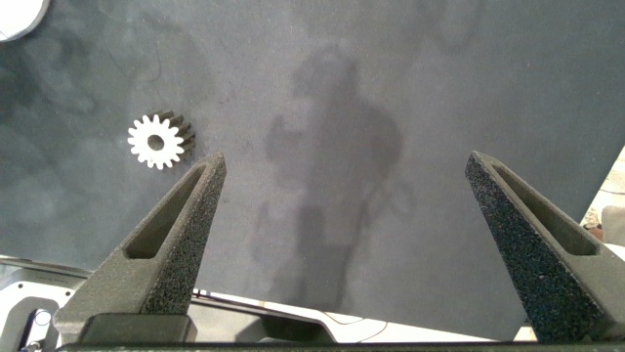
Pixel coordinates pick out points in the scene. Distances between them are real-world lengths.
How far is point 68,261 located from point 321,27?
0.379 meters

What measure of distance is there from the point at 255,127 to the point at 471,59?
20.8cm

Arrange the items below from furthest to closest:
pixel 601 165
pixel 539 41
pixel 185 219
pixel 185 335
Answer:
pixel 601 165, pixel 539 41, pixel 185 219, pixel 185 335

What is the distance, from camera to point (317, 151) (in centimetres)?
31.5

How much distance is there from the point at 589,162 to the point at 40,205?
1.875ft

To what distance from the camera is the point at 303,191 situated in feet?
1.081

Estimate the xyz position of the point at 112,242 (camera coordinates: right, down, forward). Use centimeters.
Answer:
(-22.9, 7.4, 35.4)

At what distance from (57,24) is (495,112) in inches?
15.99

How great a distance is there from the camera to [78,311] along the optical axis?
0.065 meters

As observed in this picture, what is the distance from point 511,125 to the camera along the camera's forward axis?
0.302 meters

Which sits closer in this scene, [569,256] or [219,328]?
[569,256]

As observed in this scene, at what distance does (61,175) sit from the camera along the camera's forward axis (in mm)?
328

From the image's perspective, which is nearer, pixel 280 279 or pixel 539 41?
pixel 539 41

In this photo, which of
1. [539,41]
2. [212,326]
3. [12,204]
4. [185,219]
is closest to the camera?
[185,219]

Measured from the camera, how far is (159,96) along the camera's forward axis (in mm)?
299

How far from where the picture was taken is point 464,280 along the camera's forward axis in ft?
1.194

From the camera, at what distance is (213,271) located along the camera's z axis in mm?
365

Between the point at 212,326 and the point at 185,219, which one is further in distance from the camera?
the point at 212,326

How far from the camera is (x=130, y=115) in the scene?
305mm

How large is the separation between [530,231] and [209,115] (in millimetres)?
281

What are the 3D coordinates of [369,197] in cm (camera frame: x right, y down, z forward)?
(5.5, 2.1, 33.1)

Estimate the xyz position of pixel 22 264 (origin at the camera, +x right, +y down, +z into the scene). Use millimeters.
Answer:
(-401, 120, 430)

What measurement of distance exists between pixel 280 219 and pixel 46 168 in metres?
0.247
